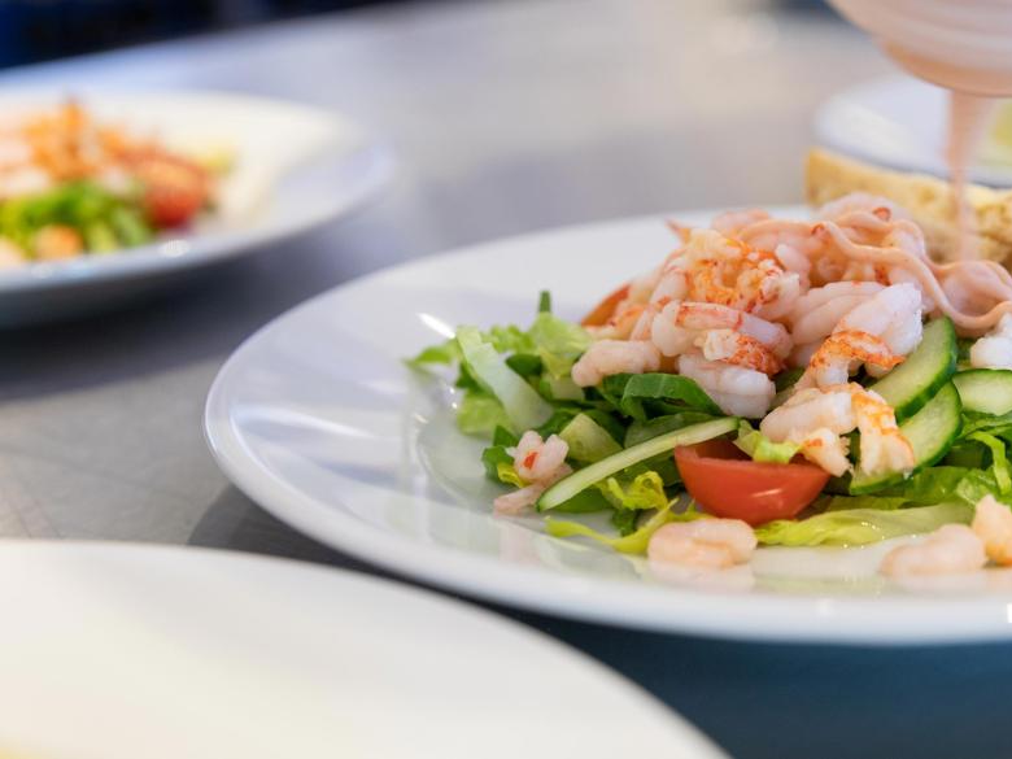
camera distance: point (414, 651) less than point (764, 330)? True or false? Answer: True
Estimate the camera's range to the cucumber slice at (633, 457). Answer: 46.7 cm
How far is point (764, 330) located from the cucumber slice at (633, 457)? Answer: 4.2 cm
What is the distance between the camera and point (942, 505)? Answer: 45.3 cm
Checking: how far is point (675, 312) from my camera right now? Answer: 47.1 cm
If you measured straight from point (414, 651) to point (942, 505) with a ruler, what would you get? Answer: 14.4 cm
